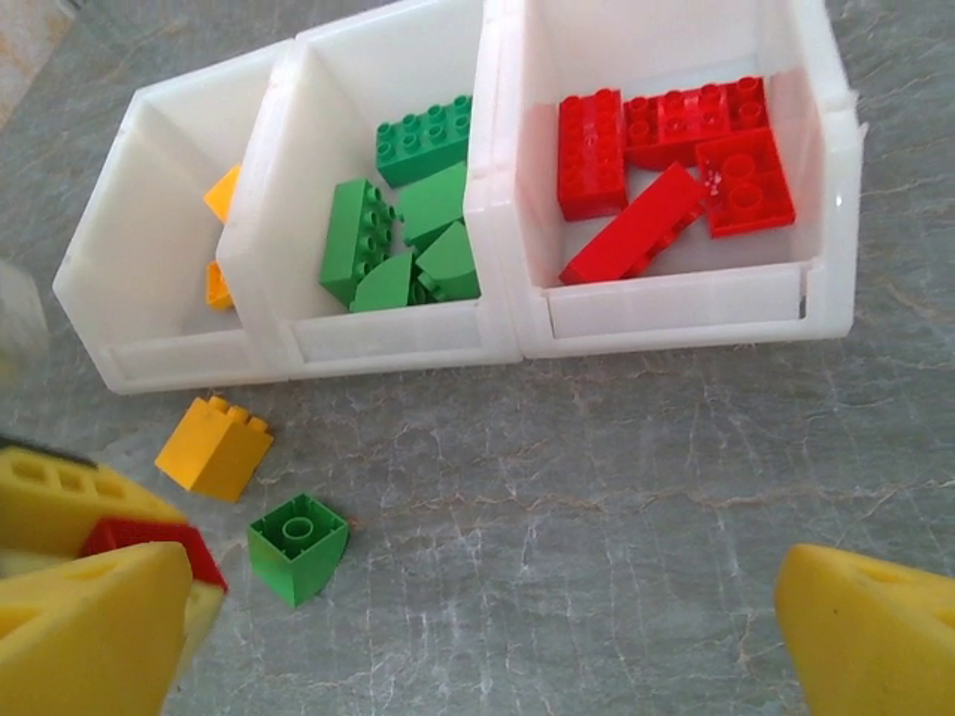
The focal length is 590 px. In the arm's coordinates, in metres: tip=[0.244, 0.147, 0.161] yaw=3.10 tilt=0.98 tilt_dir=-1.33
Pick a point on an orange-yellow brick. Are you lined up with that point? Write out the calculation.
Orange-yellow brick: at (217, 446)
Where the gripper would land if lowered vertically: (633, 616)
Gap right in the image ≈ -0.183 m
Gap up in the image ≈ 0.075 m
Image right, in the arm's axes = (cos(yaw), sin(yaw)) = (cos(3.10), sin(3.10)) = (-0.999, 0.042)
Image up, in the arm's axes = (-sin(yaw), cos(yaw)) = (-0.042, -0.999)
Move = gap right × image right + gap up × image up = -0.183 × (-0.999, 0.042) + 0.075 × (-0.042, -0.999) = (0.180, -0.083) m
Goal = tip + move = (0.244, 0.147) + (0.180, -0.083) = (0.424, 0.064) m
Distance to move = √(0.180² + (-0.083)²) = 0.198 m
Lined up (within 0.02 m)? 0.198 ≥ 0.02, so no
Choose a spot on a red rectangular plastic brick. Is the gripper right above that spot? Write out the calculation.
Red rectangular plastic brick: at (740, 170)
Where the gripper would land if lowered vertically: (633, 616)
Gap right in the image ≈ 0.068 m
Gap up in the image ≈ 0.170 m
Image right, in the arm's axes = (cos(yaw), sin(yaw)) = (cos(3.10), sin(3.10)) = (-0.999, 0.042)
Image up, in the arm's axes = (-sin(yaw), cos(yaw)) = (-0.042, -0.999)
Move = gap right × image right + gap up × image up = 0.068 × (-0.999, 0.042) + 0.170 × (-0.042, -0.999) = (-0.075, -0.167) m
Goal = tip + move = (0.244, 0.147) + (-0.075, -0.167) = (0.169, -0.020) m
Distance to move = √((-0.075)² + (-0.167)²) = 0.183 m
Lined up (within 0.02 m)? 0.183 ≥ 0.02, so no
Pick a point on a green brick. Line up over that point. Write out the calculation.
Green brick: at (296, 543)
Where the gripper would land if lowered vertically: (633, 616)
Gap right in the image ≈ -0.137 m
Gap up in the image ≈ 0.029 m
Image right, in the arm's axes = (cos(yaw), sin(yaw)) = (cos(3.10), sin(3.10)) = (-0.999, 0.042)
Image up, in the arm's axes = (-sin(yaw), cos(yaw)) = (-0.042, -0.999)
Move = gap right × image right + gap up × image up = -0.137 × (-0.999, 0.042) + 0.029 × (-0.042, -0.999) = (0.136, -0.035) m
Goal = tip + move = (0.244, 0.147) + (0.136, -0.035) = (0.380, 0.112) m
Distance to move = √(0.136² + (-0.035)²) = 0.140 m
Lined up before the move (within 0.02 m)? 0.140 ≥ 0.02, so no
